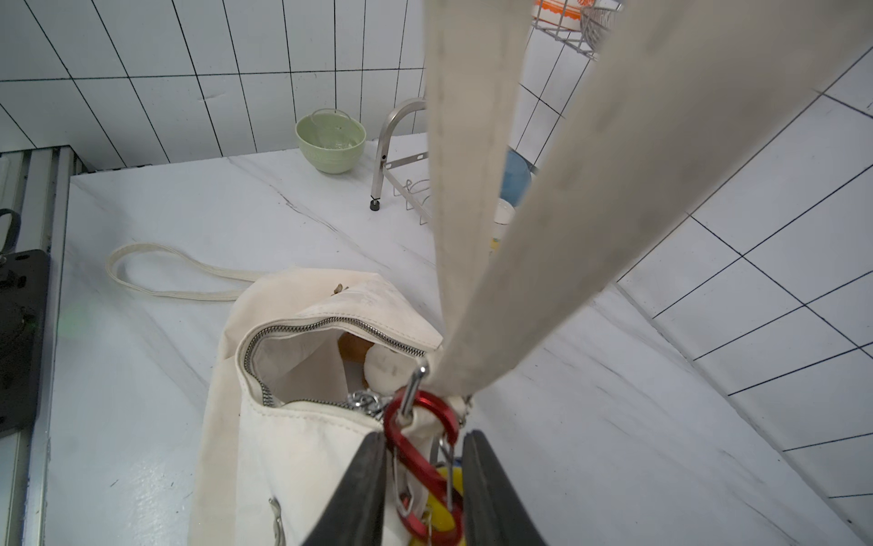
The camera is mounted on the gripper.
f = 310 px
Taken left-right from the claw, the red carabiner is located 1 cm to the left.
